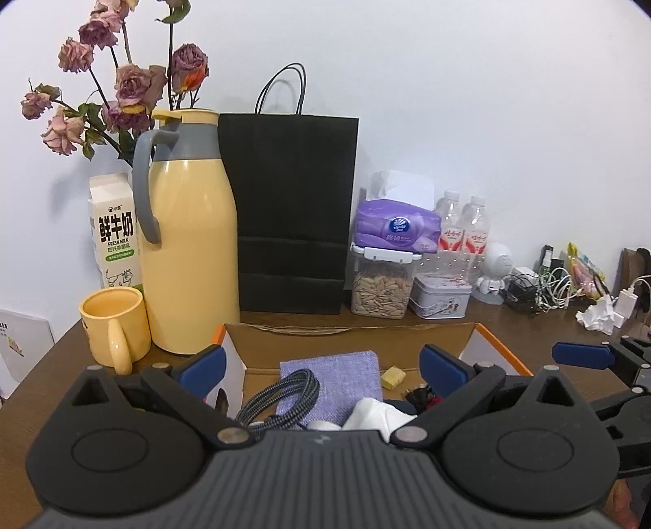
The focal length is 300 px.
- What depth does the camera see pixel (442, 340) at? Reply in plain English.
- From where the picture was taken, pixel (442, 340) is about 37.3 centimetres away.
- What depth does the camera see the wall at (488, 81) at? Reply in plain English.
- From where the picture was taken, the wall at (488, 81) is about 50.5 centimetres away.
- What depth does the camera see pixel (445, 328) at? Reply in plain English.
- From where the picture was taken, pixel (445, 328) is about 36.7 centimetres away.
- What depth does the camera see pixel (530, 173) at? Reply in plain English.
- From where the picture was taken, pixel (530, 173) is about 58.6 centimetres away.
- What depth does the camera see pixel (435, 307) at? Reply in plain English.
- From where the picture was taken, pixel (435, 307) is about 52.2 centimetres away.
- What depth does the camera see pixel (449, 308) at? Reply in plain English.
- From where the picture was taken, pixel (449, 308) is about 52.9 centimetres away.
